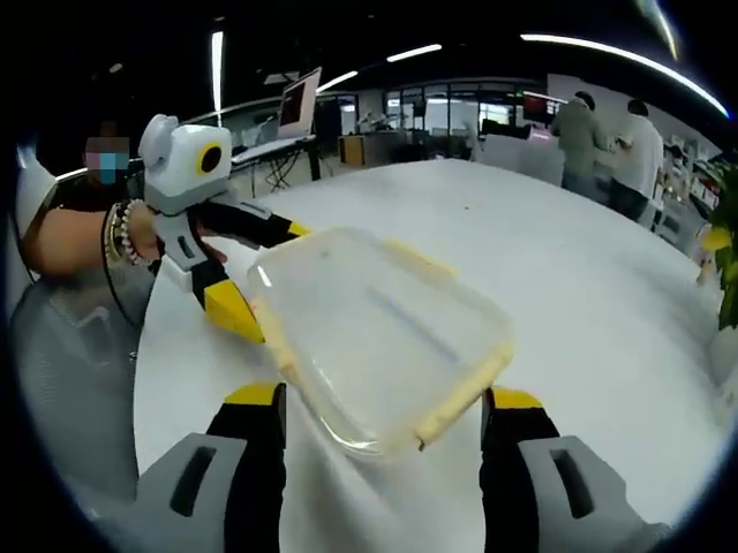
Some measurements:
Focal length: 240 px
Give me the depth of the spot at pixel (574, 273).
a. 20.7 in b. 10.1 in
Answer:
b
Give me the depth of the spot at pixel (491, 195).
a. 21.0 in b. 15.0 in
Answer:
a
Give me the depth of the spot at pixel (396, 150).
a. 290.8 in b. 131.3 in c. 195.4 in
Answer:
c
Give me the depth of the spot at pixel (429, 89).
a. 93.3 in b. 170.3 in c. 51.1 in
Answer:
b
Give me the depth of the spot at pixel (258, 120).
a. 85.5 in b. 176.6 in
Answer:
b
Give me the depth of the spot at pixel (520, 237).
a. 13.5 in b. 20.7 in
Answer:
a
